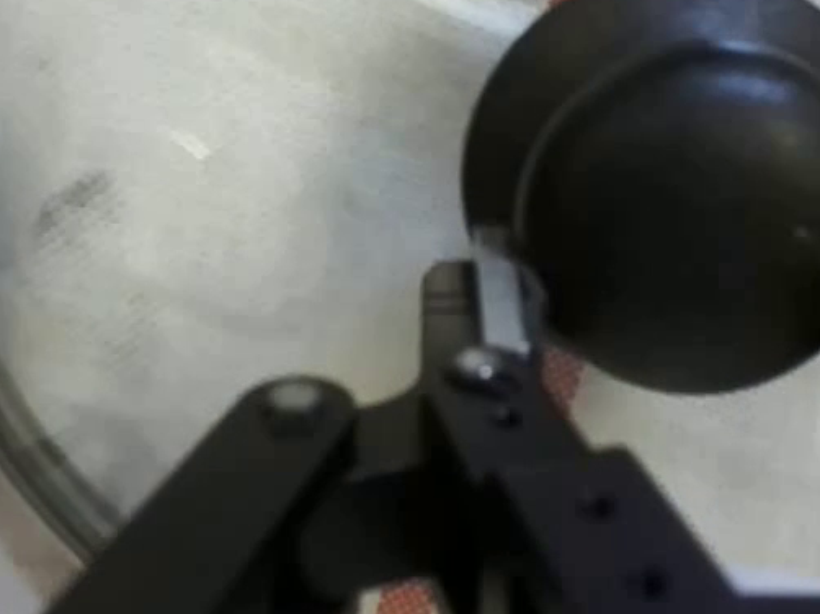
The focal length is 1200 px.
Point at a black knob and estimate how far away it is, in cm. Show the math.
Position in the image: (678, 141)
Opposite edges: (566, 2), (819, 349)
Span in the image = √((819 − 566)² + (349 − 2)²) = 429 px
Physical span ≈ 5.7 cm
Distance = focal length × physical span / span in the image = 1200 × 5.7 / 429 = 15.9 cm
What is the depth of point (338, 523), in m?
0.113
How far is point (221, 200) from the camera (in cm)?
21.1
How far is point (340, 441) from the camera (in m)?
0.114
